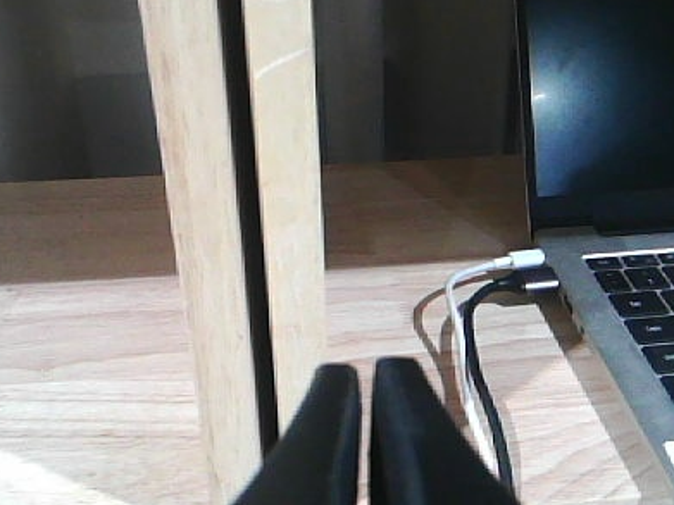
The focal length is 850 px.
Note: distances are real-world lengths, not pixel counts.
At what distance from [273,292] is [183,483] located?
106 millimetres

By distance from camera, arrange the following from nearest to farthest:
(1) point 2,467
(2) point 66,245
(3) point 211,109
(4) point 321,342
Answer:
1. (3) point 211,109
2. (4) point 321,342
3. (1) point 2,467
4. (2) point 66,245

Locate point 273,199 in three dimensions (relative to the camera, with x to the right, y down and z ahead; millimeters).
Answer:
(-18, -15, 238)

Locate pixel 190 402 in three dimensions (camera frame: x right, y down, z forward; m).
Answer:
(-0.060, 0.061, 0.357)

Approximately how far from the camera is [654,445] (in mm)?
313

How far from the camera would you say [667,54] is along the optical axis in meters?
0.43

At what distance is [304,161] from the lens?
234 mm

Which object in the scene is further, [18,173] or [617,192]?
[18,173]

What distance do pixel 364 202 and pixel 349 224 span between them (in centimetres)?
2.9

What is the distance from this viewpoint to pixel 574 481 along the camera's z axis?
0.32 metres

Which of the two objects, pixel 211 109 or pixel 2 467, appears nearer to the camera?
pixel 211 109

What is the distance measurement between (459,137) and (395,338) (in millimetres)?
288

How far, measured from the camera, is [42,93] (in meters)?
0.63

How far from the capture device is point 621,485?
314mm

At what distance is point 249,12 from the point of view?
211 mm

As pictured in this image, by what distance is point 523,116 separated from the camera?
438 millimetres

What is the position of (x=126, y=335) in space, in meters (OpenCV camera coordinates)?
(-0.096, 0.038, 0.400)

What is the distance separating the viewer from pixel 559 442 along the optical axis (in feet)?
1.09

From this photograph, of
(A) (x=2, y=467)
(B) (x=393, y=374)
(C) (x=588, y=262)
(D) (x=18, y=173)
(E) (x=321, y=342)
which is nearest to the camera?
(B) (x=393, y=374)

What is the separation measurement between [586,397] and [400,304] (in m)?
0.10

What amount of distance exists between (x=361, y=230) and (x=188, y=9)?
284 millimetres

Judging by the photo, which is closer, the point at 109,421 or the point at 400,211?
the point at 109,421

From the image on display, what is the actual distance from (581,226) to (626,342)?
0.10 m
